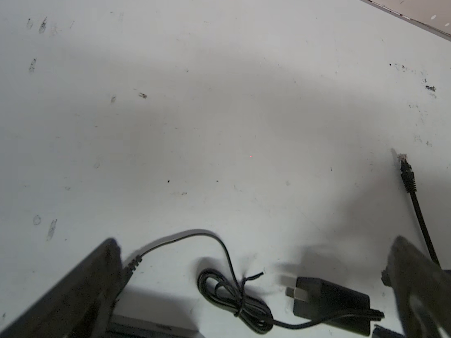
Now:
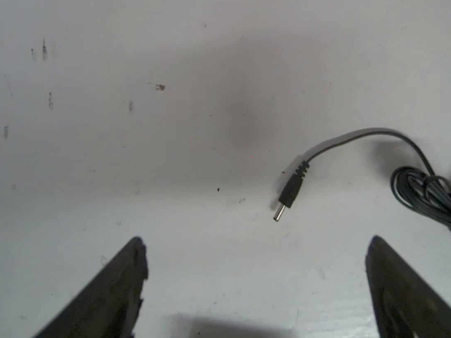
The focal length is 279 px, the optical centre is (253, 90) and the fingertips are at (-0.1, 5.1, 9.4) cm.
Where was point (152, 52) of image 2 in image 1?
[143, 70]
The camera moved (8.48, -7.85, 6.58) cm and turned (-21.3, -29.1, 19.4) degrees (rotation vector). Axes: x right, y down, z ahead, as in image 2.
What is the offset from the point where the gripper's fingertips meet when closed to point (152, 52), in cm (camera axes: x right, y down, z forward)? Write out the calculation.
In image 1: (143, 70)
Lens distortion: small
With the camera's turn undone = (143, 70) rotated by (21.3, 29.1, -19.4) degrees = (268, -22)
Disparity in x = 268 - 152 = 116 px
Pixels from centre = 268 - 253 = 15 px
Depth = (focal length * move right - pixels from centre * move ahead) / disparity = (279 * 8.48 - 15 * 6.58) / 116 = (2365.92 - 98.7) / 116 = 2267.22 / 116 = 19.5 cm
Right of the camera ≈ -7.1 cm
Down from the camera ≈ -2.5 cm
From the fingertips = (right, down, depth) - fingertips = (-7.1, -2.5, 19.5) - (-0.1, 5.1, 9.4) = (-7.0, -7.6, 10.1) cm
Between the fingers? no
